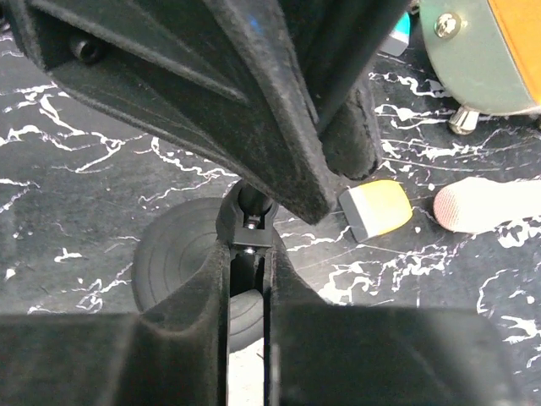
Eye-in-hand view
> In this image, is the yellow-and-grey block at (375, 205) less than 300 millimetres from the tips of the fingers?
yes
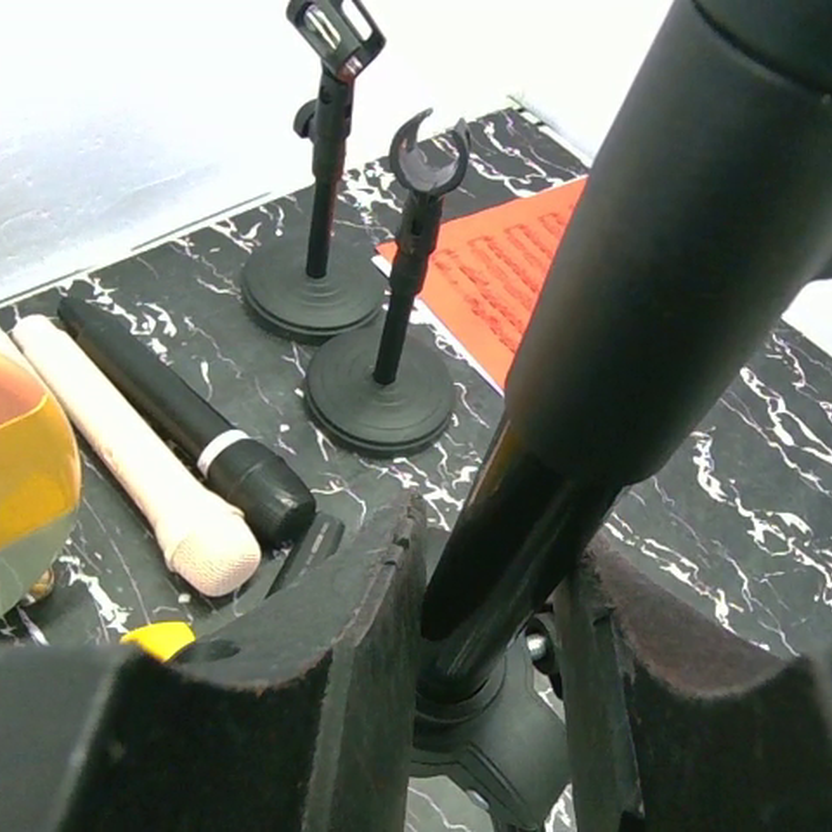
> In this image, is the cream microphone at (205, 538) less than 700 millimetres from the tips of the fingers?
yes
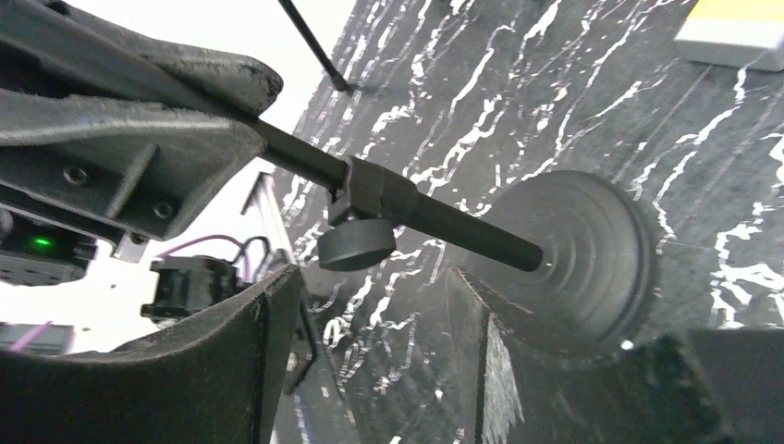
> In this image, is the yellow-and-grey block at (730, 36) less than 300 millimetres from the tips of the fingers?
yes
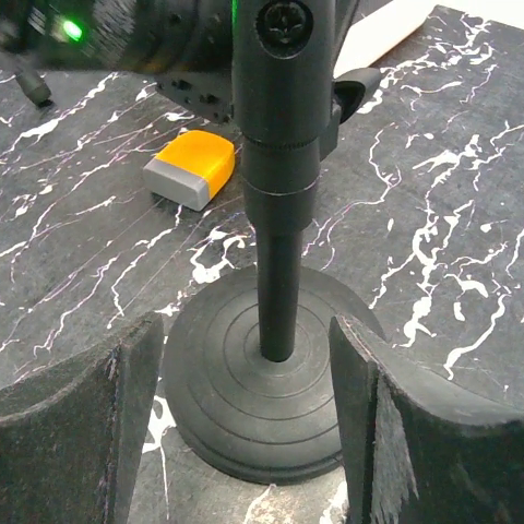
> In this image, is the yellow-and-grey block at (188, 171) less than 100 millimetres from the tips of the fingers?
no
